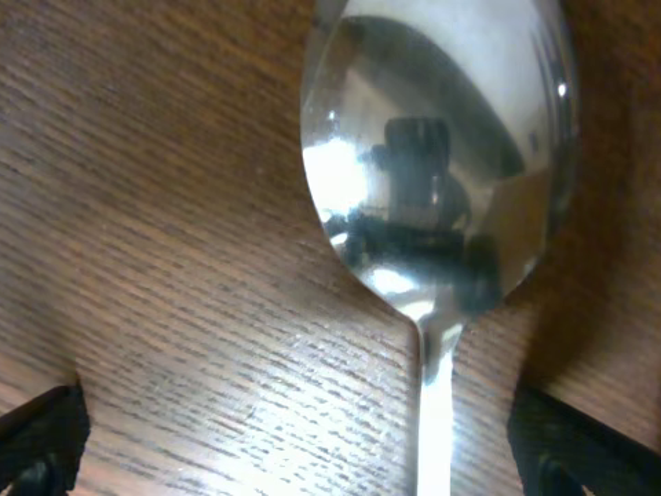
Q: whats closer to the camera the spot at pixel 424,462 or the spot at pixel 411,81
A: The spot at pixel 411,81 is nearer the lens.
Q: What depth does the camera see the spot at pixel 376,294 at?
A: It's 8.3 cm away.
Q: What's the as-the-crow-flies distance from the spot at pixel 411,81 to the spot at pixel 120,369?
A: My estimate is 8.0 cm.
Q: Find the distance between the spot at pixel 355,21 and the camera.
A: I'd estimate 6.9 cm.
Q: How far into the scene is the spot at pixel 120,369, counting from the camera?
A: It's 9.2 cm away.
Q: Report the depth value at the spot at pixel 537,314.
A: Roughly 9.3 cm.
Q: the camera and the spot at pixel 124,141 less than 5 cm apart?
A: No
